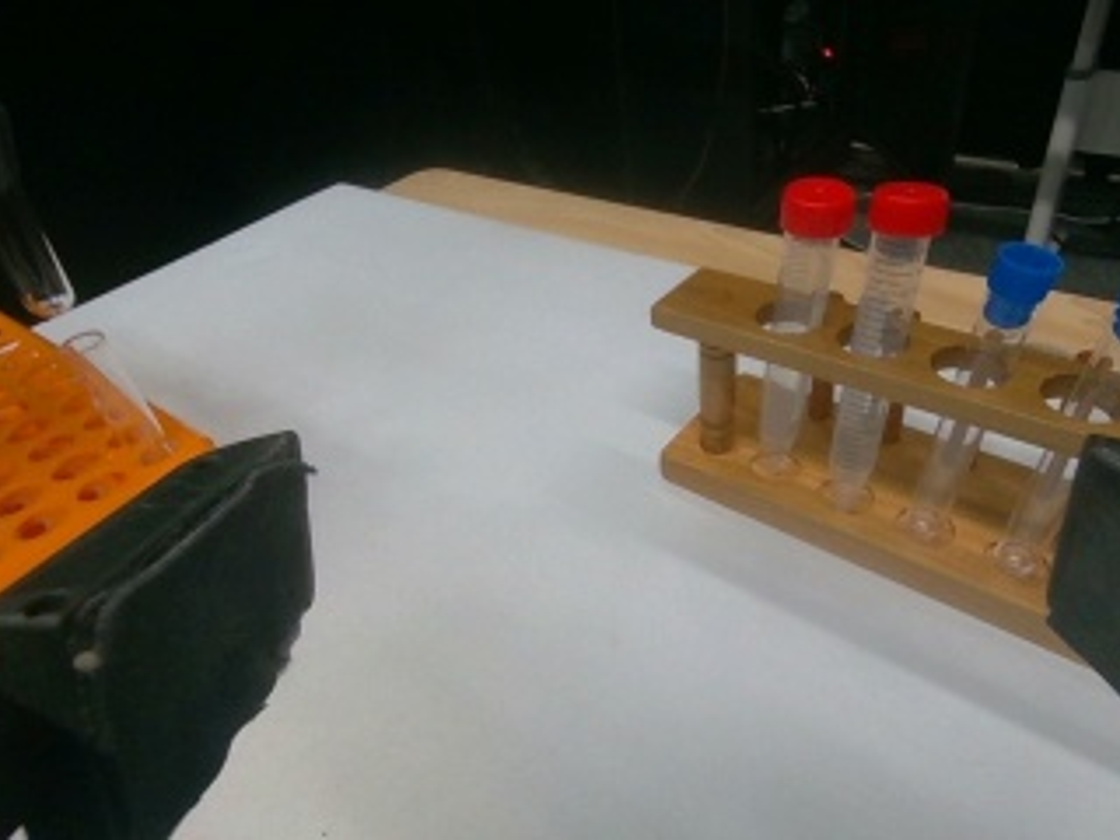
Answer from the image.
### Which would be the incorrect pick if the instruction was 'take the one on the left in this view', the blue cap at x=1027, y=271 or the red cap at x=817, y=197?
the blue cap

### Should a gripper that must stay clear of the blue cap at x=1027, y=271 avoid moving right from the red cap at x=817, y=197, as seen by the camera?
yes

